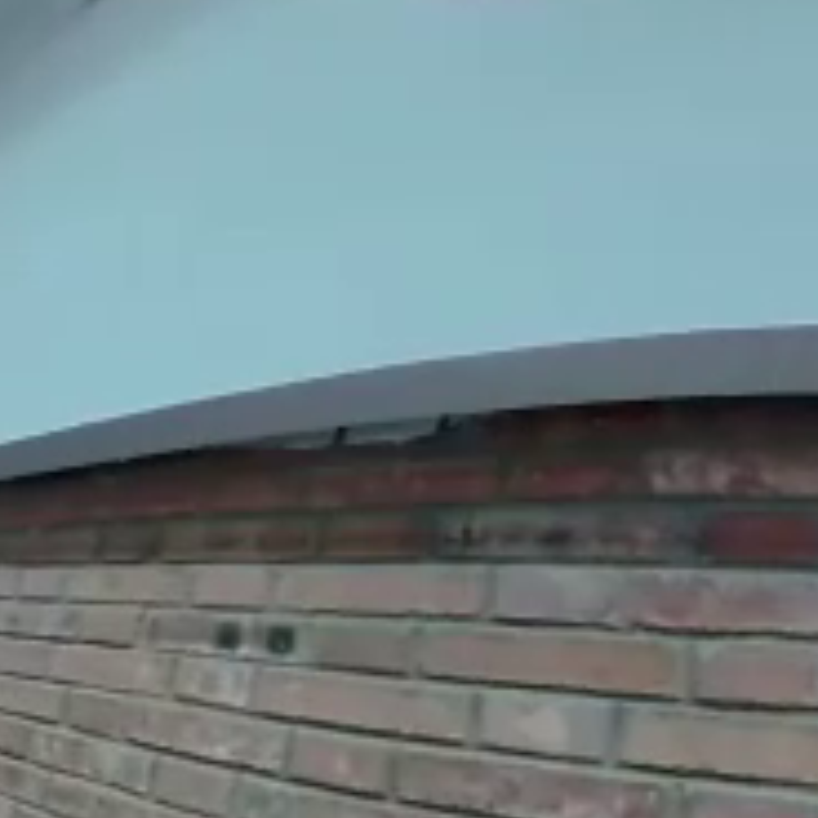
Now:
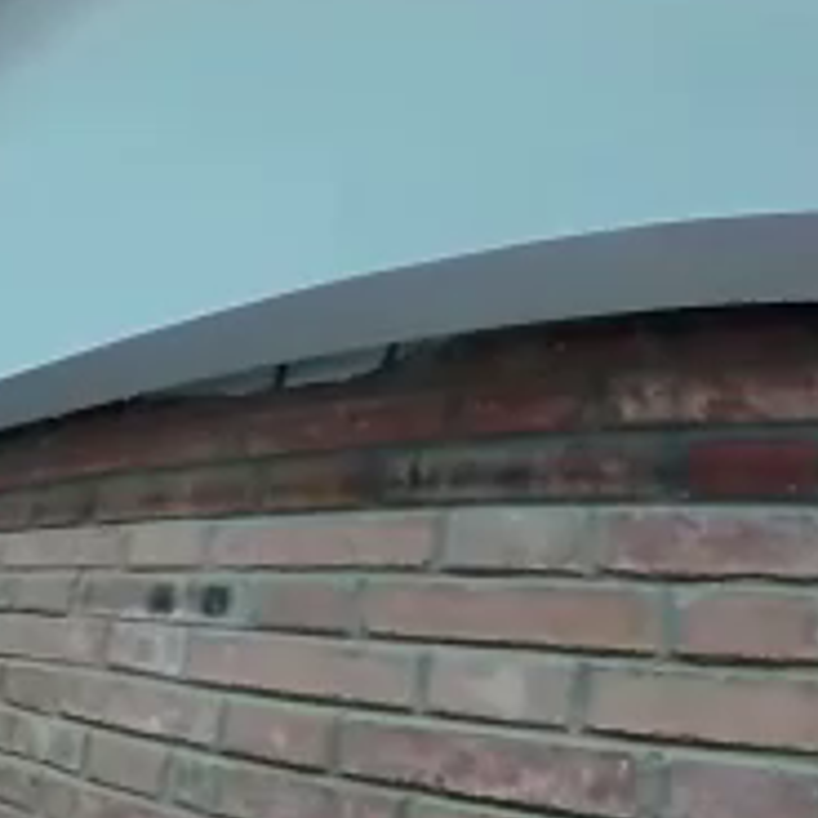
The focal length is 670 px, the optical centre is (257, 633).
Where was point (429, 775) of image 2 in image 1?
[480, 801]
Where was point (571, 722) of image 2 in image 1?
[606, 756]
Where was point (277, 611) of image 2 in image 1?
[340, 651]
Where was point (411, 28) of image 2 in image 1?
[467, 117]
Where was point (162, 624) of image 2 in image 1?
[228, 659]
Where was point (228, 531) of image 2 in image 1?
[292, 576]
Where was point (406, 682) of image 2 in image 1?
[460, 718]
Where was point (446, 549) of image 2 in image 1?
[496, 600]
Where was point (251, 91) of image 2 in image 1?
[315, 165]
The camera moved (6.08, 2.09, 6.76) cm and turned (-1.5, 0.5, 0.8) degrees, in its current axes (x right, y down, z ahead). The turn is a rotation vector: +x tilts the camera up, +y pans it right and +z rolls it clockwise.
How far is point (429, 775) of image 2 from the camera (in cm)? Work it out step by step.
Same point in image 1: (480, 801)
Lens distortion: too large to triangulate
Depth by eye: about 50.5 cm
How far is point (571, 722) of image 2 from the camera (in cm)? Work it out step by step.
Same point in image 1: (606, 756)
Lens distortion: too large to triangulate
Depth by eye: about 45.7 cm
